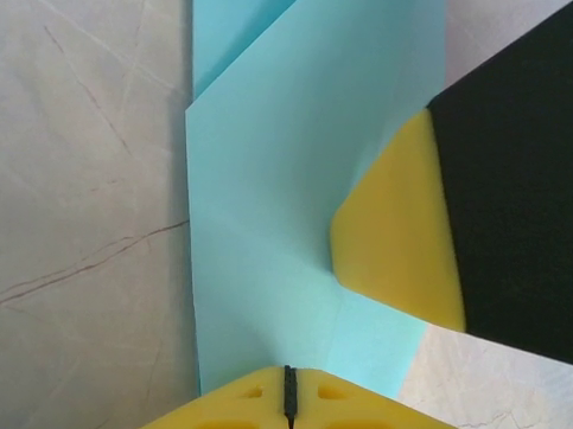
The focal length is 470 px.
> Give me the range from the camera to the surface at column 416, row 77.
Close to 0.140 metres.
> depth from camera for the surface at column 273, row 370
I'd estimate 0.087 metres.
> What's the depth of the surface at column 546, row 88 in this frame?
Roughly 0.065 metres.
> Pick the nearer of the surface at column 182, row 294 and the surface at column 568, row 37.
The nearer one is the surface at column 568, row 37.
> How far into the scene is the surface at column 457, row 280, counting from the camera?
The surface at column 457, row 280 sits about 0.072 metres away.
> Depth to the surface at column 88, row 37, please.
Somewhere near 0.077 metres.
